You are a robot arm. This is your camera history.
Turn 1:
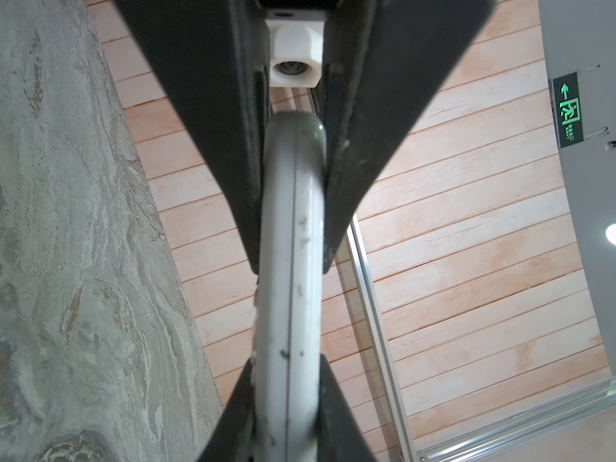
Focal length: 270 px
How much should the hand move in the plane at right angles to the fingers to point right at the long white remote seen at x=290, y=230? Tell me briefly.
0.1 inches to the right and 2.1 inches up.
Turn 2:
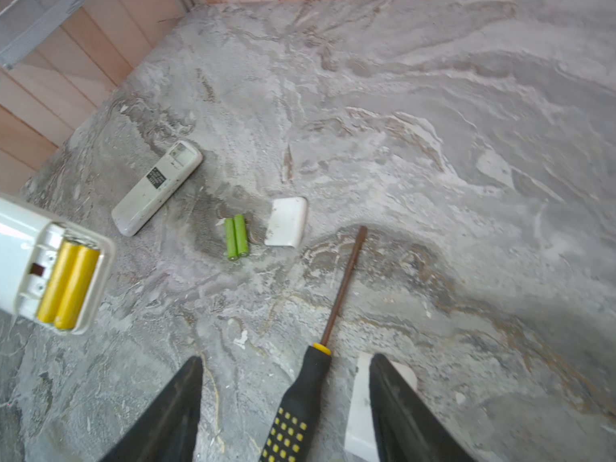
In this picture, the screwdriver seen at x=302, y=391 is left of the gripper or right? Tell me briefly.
From what I can see, right.
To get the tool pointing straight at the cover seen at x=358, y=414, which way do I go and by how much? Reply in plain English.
1.9 inches to the right and 3.6 inches down, then it's aligned.
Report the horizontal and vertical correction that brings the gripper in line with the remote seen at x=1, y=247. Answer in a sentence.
The offset is 6.1 inches to the left and 0.2 inches up.
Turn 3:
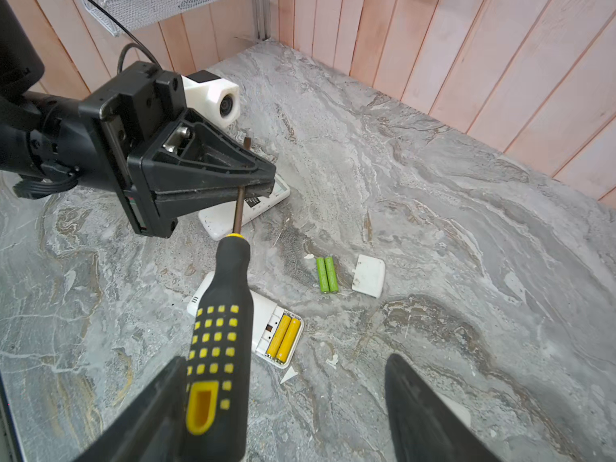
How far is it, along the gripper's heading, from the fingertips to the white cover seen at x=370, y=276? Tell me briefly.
Approximately 8.1 inches.
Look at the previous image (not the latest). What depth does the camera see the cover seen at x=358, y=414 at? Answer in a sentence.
I'd say 6.6 inches.
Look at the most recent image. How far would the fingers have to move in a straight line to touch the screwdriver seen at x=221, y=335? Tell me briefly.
About 0.9 inches straight-line.
